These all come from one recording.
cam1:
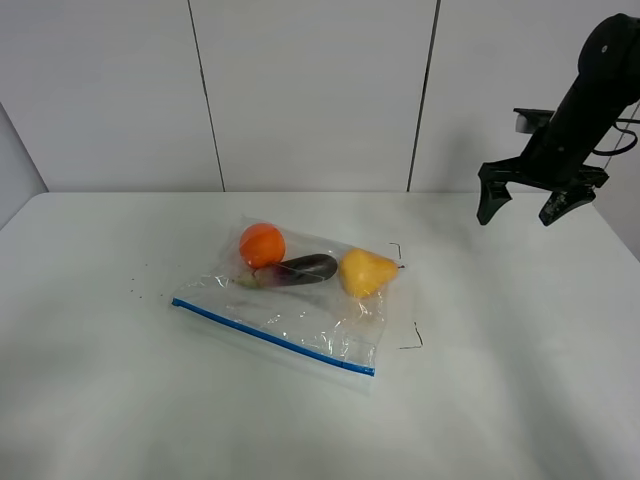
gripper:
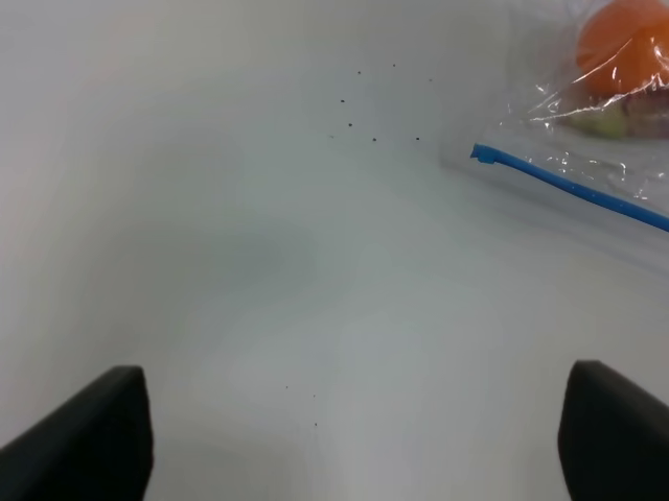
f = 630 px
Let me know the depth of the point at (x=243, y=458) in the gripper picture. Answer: Around 35.5 cm
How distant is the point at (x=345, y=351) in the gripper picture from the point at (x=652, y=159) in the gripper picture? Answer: Around 28.2 cm
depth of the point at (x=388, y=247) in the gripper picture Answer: Around 43.8 cm
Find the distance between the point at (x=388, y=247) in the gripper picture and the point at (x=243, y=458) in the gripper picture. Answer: Around 16.8 cm
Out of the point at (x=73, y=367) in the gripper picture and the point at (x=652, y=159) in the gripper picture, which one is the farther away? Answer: The point at (x=652, y=159) in the gripper picture
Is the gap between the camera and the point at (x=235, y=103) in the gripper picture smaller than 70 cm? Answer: Yep
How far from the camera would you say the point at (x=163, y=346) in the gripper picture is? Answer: Around 39.6 cm
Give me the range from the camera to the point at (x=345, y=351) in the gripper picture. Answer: Around 39.1 cm
